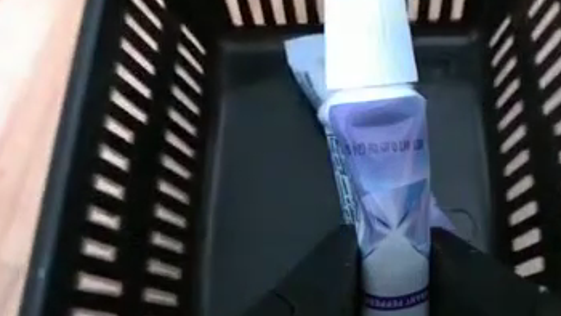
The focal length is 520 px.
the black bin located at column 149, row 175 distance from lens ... 5.2 inches.
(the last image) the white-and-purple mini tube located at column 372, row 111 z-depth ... 3.3 inches.
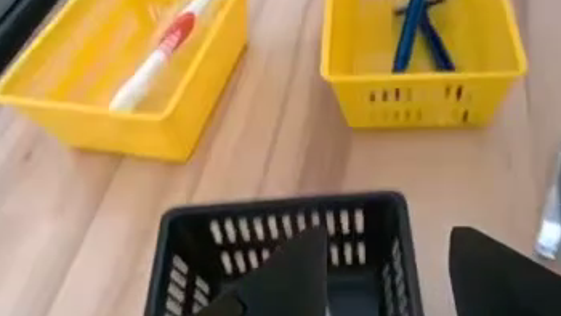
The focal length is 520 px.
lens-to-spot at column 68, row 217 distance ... 12.7 inches.
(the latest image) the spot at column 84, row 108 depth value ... 11.8 inches.
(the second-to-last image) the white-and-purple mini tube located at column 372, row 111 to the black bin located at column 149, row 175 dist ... 2.7 inches.
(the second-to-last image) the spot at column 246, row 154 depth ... 6.2 inches.
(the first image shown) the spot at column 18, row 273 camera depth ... 6.3 inches.
